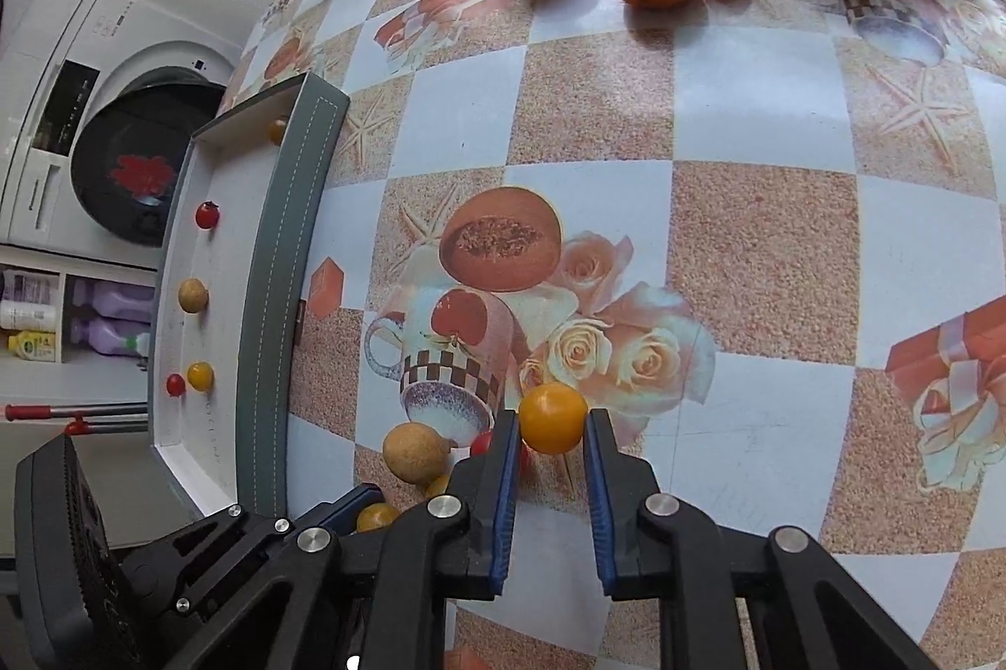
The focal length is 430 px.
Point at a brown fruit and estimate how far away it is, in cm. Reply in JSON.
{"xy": [414, 452], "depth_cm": 14.7}
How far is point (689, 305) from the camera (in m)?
0.133
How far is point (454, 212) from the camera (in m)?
0.172
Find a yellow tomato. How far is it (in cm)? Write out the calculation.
Location: (554, 411)
Edges: (544, 453), (558, 382)
Size in the image = √((558 - 544)² + (453 - 382)²) = 72 px
Real size ≈ 2.1 cm
Depth = focal length · real size / size in the image = 430 · 2.1 / 72 = 12.5 cm
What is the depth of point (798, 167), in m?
0.121
